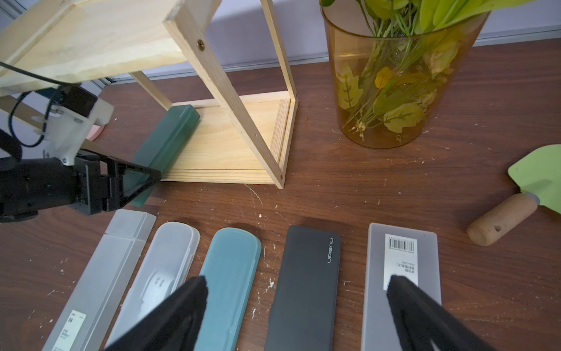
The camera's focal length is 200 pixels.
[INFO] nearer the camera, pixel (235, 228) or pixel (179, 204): pixel (235, 228)
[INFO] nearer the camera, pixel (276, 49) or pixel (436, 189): pixel (436, 189)
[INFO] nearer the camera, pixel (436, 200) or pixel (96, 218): pixel (436, 200)
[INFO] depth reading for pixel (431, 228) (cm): 24.3
